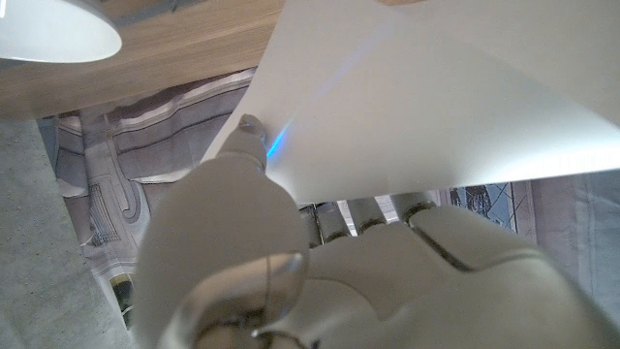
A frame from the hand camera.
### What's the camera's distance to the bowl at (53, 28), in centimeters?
21.8 centimeters

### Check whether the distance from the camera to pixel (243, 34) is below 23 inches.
yes

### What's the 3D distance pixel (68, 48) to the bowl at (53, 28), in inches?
0.7 inches

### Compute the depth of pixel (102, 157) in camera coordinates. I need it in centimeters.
66.4 centimeters

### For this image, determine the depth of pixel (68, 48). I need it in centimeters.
22.9 centimeters

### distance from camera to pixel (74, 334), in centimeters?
70.9 centimeters

